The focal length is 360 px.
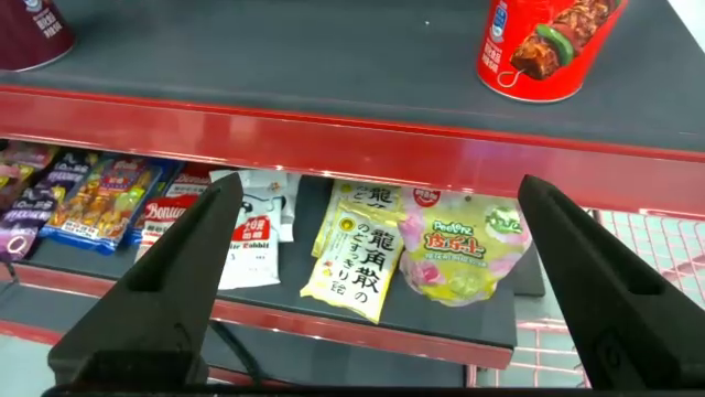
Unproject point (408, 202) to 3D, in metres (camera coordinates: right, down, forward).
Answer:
(0.077, 0.003, 0.490)

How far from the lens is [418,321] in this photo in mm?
561

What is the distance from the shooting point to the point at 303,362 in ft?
2.974

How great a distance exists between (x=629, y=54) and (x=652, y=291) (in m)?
0.235

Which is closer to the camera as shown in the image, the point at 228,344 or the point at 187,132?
the point at 187,132

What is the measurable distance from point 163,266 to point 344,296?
0.503 m

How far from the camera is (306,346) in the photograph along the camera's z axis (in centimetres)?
92.5

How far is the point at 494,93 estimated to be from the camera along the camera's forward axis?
0.734ft

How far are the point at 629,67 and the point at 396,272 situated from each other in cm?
43.8

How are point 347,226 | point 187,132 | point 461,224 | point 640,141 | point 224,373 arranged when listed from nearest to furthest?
point 640,141
point 187,132
point 461,224
point 347,226
point 224,373

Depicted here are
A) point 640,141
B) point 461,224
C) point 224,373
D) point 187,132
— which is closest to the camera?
point 640,141

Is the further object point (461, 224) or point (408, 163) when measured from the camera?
point (461, 224)

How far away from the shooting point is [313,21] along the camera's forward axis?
0.958 feet

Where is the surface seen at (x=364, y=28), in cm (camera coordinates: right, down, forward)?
(1.0, -13.5, 28.2)

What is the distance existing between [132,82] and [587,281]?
28.0cm

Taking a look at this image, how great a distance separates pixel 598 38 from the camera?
7.44 inches

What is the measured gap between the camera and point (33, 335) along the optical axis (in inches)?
40.49

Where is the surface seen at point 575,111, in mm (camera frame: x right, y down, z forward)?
(131, -52, 210)

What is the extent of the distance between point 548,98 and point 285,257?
1.646 feet

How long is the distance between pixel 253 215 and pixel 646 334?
0.602 metres

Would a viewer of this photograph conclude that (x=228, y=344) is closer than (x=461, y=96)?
No

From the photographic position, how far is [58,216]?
0.673 metres

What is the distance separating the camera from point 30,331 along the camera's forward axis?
1018 mm
